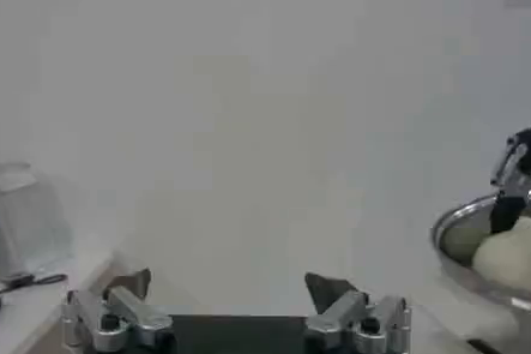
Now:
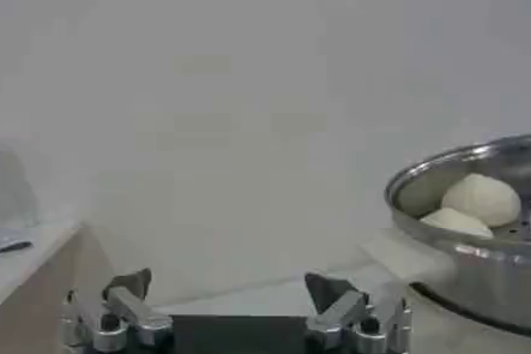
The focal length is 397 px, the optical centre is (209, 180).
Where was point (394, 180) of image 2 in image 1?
[441, 221]
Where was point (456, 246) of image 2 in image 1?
[513, 301]
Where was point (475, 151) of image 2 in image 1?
[526, 193]
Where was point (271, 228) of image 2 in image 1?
[305, 263]
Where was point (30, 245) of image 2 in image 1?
[66, 278]
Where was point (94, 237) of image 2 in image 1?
[126, 266]
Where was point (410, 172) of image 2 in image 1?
[455, 213]
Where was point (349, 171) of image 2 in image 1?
[385, 206]
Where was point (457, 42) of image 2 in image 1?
[497, 76]
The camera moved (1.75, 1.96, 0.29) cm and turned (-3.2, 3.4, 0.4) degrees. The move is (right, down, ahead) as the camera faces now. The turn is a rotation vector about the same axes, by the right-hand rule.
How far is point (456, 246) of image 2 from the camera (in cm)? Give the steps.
Match in image 1: (513, 301)
Lens distortion: small
With the camera's turn undone = (513, 301) rotated by (3.2, -3.4, -0.4) degrees = (474, 271)
Parallax in y = 271 - 246 = 25 px
Pixels from centre = 271 - 180 = 91 px
Depth = (focal length × move down - pixels from centre × move ahead) / parallax = (397 × 1.96 - 91 × 0.29) / 25 = (778.12 - 26.39) / 25 = 751.73 / 25 = 30.1 cm
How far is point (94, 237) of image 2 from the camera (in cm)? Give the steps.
Match in image 1: (126, 266)
Lens distortion: small
With the camera's turn undone = (126, 266) rotated by (3.2, -3.4, -0.4) degrees = (103, 245)
Parallax in x = 103 - 94 = 9 px, too small to triangulate
Depth by eye ≈ 75.3 cm
